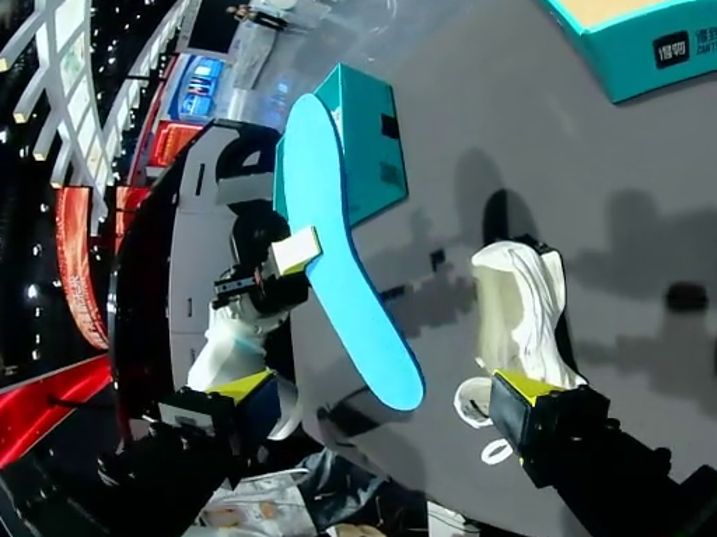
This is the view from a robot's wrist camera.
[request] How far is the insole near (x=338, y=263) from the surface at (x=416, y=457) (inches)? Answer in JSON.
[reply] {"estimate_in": 19.5}
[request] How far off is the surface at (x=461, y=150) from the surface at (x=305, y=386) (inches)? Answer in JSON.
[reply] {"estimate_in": 33.0}
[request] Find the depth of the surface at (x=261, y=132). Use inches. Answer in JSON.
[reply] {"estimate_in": 113.0}
